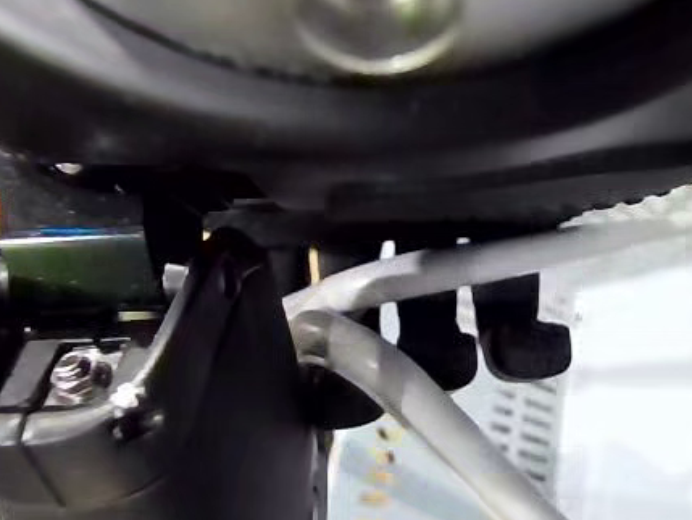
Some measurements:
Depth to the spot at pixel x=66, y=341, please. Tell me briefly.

The estimated depth of the spot at pixel x=66, y=341 from the camera is 5.9 cm.

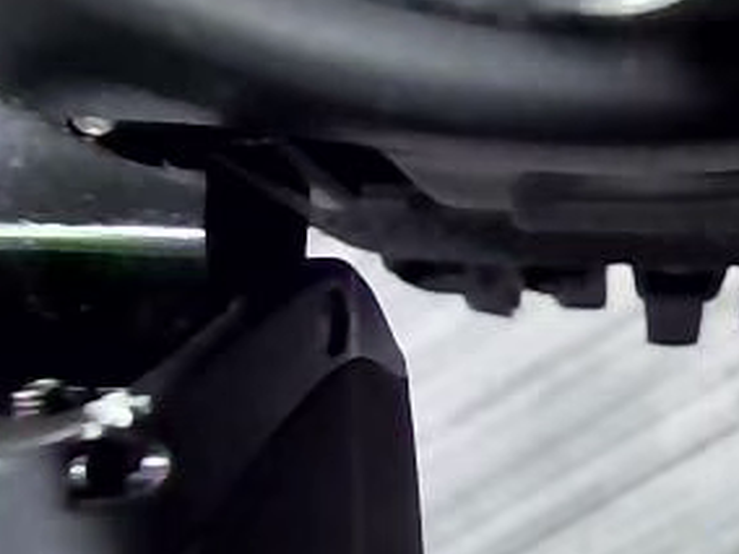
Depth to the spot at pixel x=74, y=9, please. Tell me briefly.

The estimated depth of the spot at pixel x=74, y=9 from the camera is 5.5 cm.

